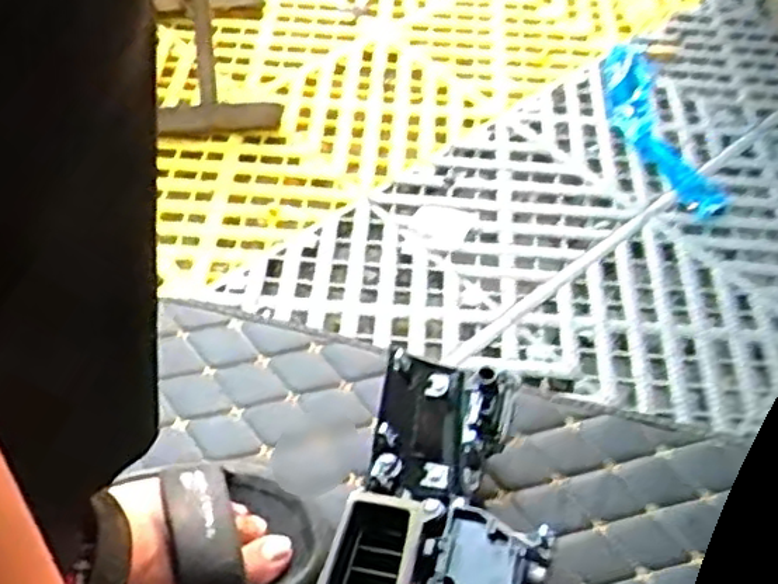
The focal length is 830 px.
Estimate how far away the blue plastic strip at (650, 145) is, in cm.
90.2
